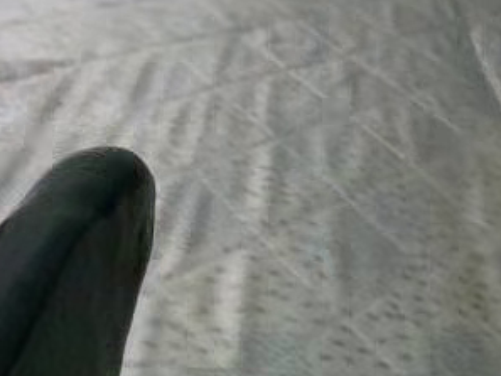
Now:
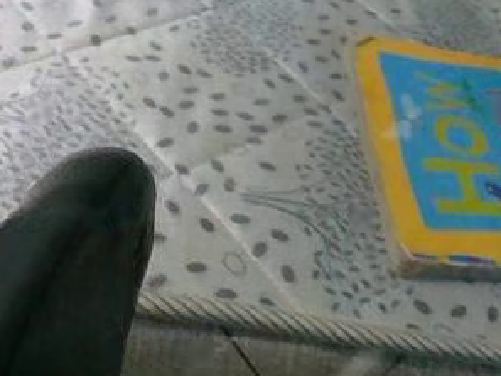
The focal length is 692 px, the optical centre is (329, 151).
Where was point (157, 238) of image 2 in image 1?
out of view
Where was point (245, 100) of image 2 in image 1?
out of view
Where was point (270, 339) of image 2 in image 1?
out of view
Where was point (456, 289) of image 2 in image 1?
out of view
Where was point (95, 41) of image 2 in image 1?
out of view
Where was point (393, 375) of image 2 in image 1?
out of view
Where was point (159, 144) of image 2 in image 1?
out of view
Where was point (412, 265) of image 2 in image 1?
out of view
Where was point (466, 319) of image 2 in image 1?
out of view
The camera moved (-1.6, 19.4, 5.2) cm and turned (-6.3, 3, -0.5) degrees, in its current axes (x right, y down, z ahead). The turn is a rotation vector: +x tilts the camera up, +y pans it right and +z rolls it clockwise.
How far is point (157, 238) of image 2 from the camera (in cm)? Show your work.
Match in image 1: out of view, so can't triangulate
Depth ≈ 29.9 cm
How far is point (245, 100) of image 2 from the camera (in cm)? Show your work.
Match in image 1: out of view, so can't triangulate
Depth ≈ 37.4 cm
